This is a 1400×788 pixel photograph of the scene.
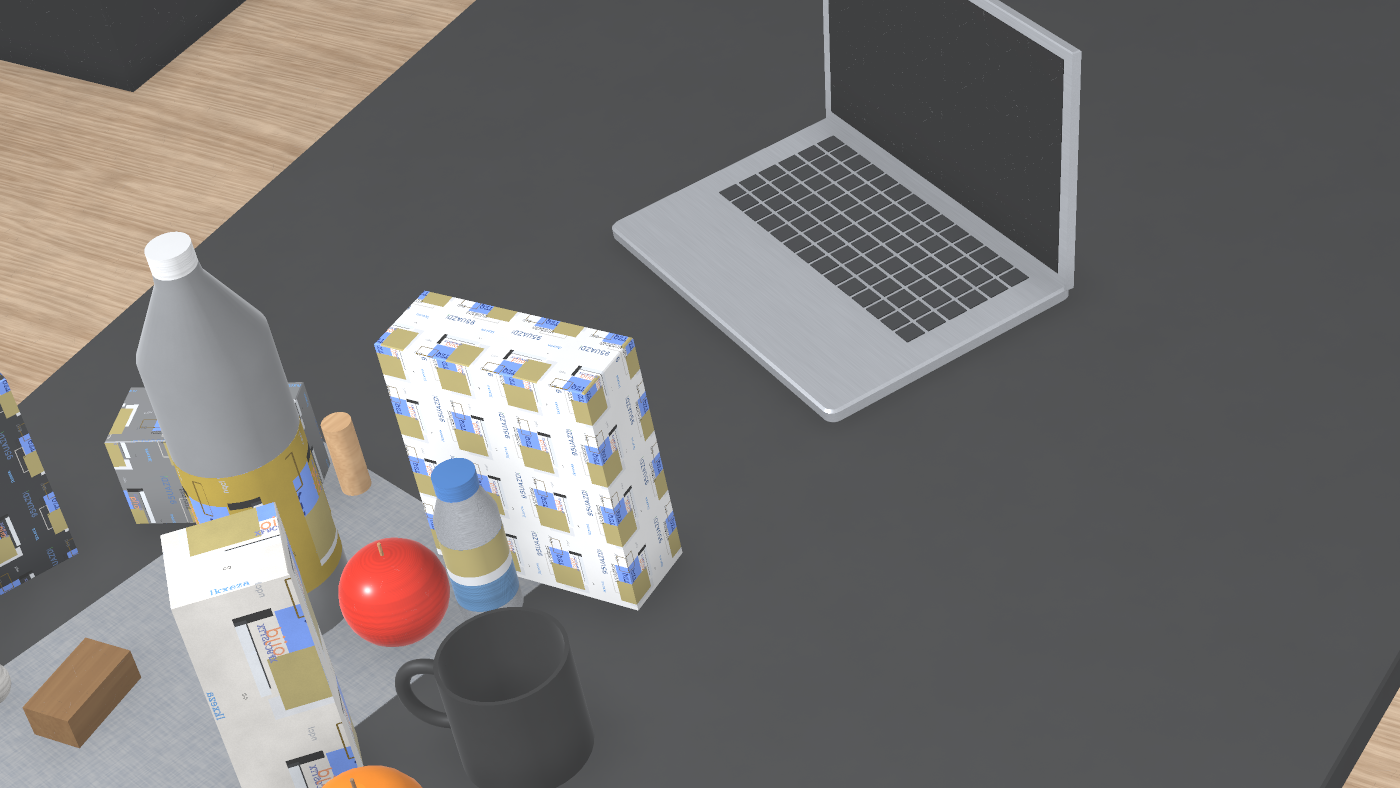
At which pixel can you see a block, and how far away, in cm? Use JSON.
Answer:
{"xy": [82, 692], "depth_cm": 184.6}

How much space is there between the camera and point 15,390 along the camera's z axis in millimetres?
3295

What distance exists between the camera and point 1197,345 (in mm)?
1975

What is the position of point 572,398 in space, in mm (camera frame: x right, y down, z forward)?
(-81, 3, 1746)

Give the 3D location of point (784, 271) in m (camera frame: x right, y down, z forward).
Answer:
(0.065, -0.094, 2.106)

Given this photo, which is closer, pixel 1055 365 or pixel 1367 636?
pixel 1367 636

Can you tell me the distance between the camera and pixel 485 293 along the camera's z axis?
7.117ft

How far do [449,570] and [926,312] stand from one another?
425 millimetres

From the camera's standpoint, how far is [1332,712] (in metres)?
1.684

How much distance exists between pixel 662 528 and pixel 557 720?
19.4cm

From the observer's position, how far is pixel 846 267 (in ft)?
6.879

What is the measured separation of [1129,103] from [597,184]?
17.22 inches

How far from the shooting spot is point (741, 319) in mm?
2068

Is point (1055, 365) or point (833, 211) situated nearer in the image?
point (1055, 365)

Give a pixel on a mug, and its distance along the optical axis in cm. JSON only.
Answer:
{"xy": [502, 669], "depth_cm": 178.5}

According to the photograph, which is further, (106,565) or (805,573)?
(106,565)

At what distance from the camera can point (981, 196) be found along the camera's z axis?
2.090m

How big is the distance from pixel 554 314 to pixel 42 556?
0.429 m

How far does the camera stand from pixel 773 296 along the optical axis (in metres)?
2.084
